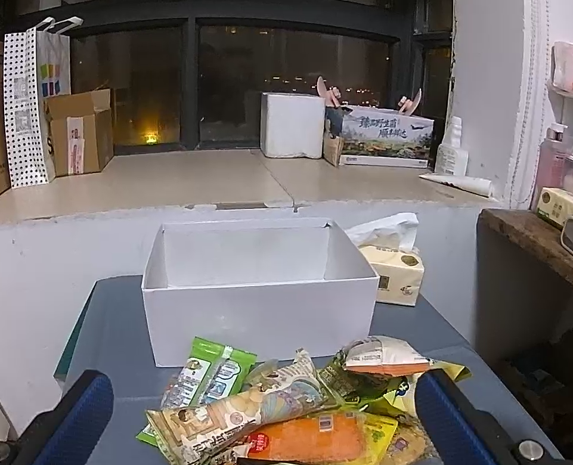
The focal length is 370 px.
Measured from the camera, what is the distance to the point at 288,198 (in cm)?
68.8

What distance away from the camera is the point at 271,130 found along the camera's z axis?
0.985 m

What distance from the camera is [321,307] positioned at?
17.22 inches

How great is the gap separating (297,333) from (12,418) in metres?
0.869

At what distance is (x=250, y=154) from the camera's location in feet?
3.469

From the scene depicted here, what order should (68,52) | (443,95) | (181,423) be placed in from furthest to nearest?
1. (443,95)
2. (68,52)
3. (181,423)

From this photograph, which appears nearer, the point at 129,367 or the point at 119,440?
the point at 119,440

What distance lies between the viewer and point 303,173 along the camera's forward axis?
87.7 cm

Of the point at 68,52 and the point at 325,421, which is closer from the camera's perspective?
the point at 325,421

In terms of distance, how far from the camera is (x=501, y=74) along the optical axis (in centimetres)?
75.4

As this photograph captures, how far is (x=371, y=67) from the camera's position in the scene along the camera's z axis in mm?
1175

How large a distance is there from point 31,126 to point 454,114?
3.676 ft

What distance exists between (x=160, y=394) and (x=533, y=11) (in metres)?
1.084

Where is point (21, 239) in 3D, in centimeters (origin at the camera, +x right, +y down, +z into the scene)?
(-48.8, 0.2, 55.1)

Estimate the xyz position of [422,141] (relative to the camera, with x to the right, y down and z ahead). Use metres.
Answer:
(0.409, -0.278, 1.031)

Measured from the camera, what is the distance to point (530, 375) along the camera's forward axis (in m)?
1.007

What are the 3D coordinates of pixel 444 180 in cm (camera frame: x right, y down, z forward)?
(41.8, -14.4, 90.4)

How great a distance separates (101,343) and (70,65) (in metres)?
0.916

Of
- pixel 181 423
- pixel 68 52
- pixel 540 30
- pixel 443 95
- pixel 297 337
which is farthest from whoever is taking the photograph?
pixel 443 95

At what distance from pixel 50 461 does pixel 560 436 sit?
53.70 inches

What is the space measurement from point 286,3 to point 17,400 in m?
1.363

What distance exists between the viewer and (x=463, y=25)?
2.775 ft

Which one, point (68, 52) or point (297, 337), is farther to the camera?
point (68, 52)
